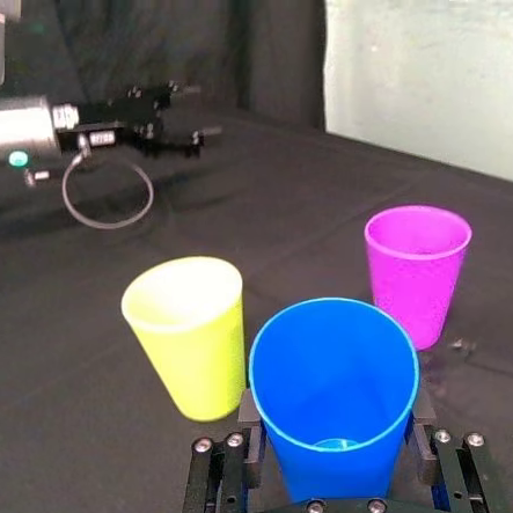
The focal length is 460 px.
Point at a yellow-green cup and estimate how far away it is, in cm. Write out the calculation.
Position in the image: (181, 307)
Endpoints: (180, 259), (186, 416)
Apparent span = sqrt((186 - 180)^2 + (416 - 259)^2) = 157 px
Actual span ≈ 9.4 cm
Distance = focal length * actual span / apparent span = 460 * 9.4 / 157 = 27.5 cm
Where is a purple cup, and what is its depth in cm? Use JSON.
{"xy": [415, 242], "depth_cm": 32.1}
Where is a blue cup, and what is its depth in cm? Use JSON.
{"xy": [332, 364], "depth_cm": 19.3}
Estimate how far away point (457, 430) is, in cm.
25.7
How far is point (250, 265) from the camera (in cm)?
41.1
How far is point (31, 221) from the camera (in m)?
0.515
